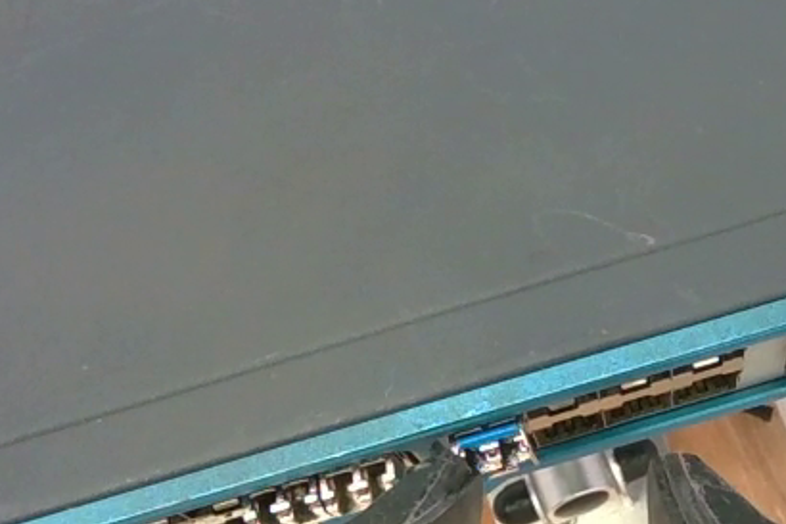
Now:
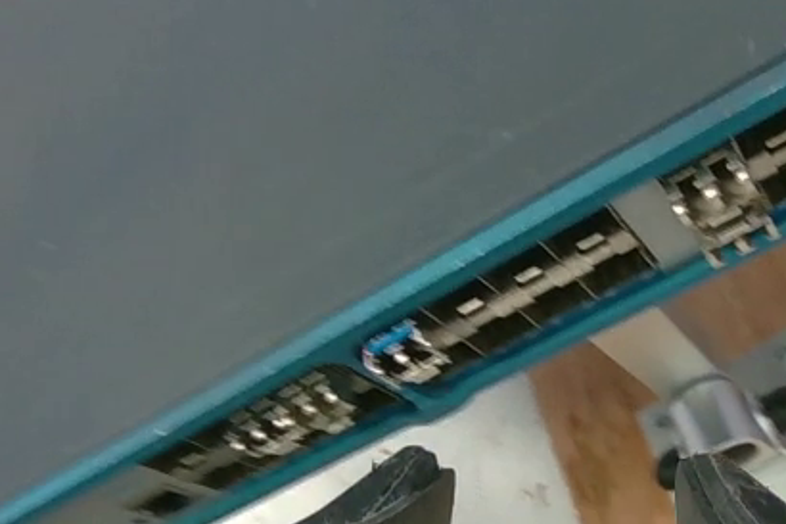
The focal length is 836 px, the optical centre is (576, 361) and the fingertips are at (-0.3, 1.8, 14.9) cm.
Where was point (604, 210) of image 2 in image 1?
[751, 344]
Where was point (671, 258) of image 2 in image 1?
[754, 379]
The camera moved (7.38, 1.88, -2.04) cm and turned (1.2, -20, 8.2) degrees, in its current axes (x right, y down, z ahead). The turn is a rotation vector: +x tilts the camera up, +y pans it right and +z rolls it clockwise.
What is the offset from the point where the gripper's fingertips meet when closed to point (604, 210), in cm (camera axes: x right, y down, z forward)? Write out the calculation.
Same point in image 1: (751, 344)
Lens distortion: small
With the camera's turn undone = (751, 344) rotated by (-1.2, 20, -8.2) degrees = (1090, 309)
Parallax in x = 1090 − 604 = 486 px
Pixels from centre = 1090 − 576 = 514 px
Depth = (focal length × move right − pixels from centre × move ahead) ÷ parallax = (836 × 7.38 − 514 × (-2.04)) ÷ 486 = (6169.68 − (-1048.56)) ÷ 486 = 7218.24 ÷ 486 = 14.9 cm
Right of the camera = (x − centre x) × depth ÷ focal length = (604 − 576) × 14.9 ÷ 836 = 0.5 cm
Down from the camera = (y − centre y) × depth ÷ focal length = (210 − 361) × 14.9 ÷ 836 = -2.7 cm
From the fingertips = (right, down, depth) − fingertips = (0.5, -2.7, 14.9) − (-0.3, 1.8, 14.9) = (0.8, -4.5, 0.0) cm
Between the fingers? no
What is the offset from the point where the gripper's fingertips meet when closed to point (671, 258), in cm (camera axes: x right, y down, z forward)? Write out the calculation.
Same point in image 1: (754, 379)
Lens distortion: small
With the camera's turn undone = (754, 379) rotated by (-1.2, 20, -8.2) degrees = (1100, 348)
Parallax in x = 1100 − 671 = 429 px
Pixels from centre = 1100 − 576 = 524 px
Depth = (focal length × move right − pixels from centre × move ahead) ÷ parallax = (836 × 7.38 − 524 × (-2.04)) ÷ 429 = (6169.68 − (-1068.96)) ÷ 429 = 7238.64 ÷ 429 = 16.9 cm
Right of the camera = (x − centre x) × depth ÷ focal length = (671 − 576) × 16.9 ÷ 836 = 1.9 cm
Down from the camera = (y − centre y) × depth ÷ focal length = (258 − 361) × 16.9 ÷ 836 = -2.1 cm
From the fingertips = (right, down, depth) − fingertips = (1.9, -2.1, 16.9) − (-0.3, 1.8, 14.9) = (2.2, -3.9, 2.0) cm
Between the fingers? no
